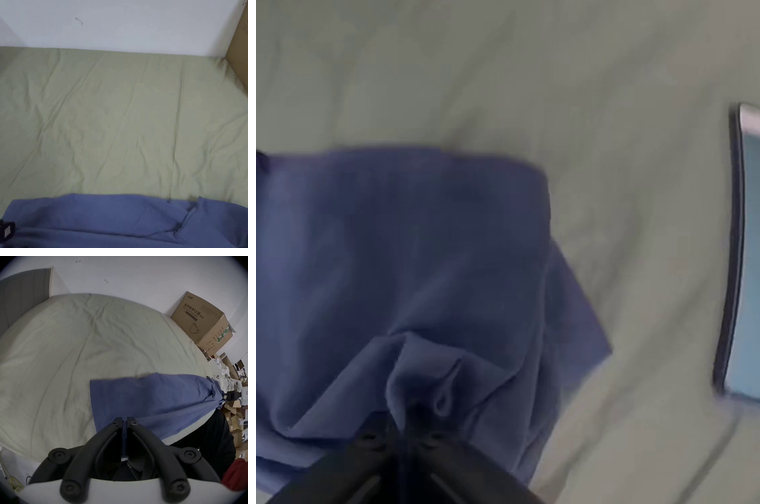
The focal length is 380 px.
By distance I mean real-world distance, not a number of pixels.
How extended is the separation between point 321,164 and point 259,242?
5.6 centimetres

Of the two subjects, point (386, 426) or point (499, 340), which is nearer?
point (386, 426)

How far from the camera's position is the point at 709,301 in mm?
163

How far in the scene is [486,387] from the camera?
4.90 inches

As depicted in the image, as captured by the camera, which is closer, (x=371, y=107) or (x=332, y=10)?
(x=371, y=107)

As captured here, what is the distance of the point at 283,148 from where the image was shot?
0.200 meters

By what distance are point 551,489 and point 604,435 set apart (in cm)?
3.0

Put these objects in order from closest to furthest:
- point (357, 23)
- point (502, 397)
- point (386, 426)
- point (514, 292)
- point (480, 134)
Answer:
1. point (386, 426)
2. point (502, 397)
3. point (514, 292)
4. point (480, 134)
5. point (357, 23)

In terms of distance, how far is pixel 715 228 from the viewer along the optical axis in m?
0.175

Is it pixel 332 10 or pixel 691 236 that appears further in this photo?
pixel 332 10

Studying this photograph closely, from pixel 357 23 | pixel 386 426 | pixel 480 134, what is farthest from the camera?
pixel 357 23

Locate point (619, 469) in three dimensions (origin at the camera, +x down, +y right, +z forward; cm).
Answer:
(8.7, 5.1, 14.0)

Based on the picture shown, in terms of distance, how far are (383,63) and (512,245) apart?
155 mm

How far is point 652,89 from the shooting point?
204 mm

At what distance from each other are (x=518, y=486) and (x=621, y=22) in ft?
0.857

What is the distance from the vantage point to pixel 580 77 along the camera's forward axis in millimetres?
207

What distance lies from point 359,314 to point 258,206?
0.322 feet

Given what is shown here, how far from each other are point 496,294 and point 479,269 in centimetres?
1.4

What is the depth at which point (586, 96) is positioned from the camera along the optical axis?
20.2 centimetres

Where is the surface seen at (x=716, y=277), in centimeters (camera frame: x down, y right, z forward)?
(1.1, 9.9, 16.7)

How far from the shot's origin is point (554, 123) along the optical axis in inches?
7.72

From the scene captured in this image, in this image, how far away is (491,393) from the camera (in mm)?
126

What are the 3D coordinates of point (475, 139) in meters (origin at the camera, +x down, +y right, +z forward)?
(-0.058, -0.015, 0.194)
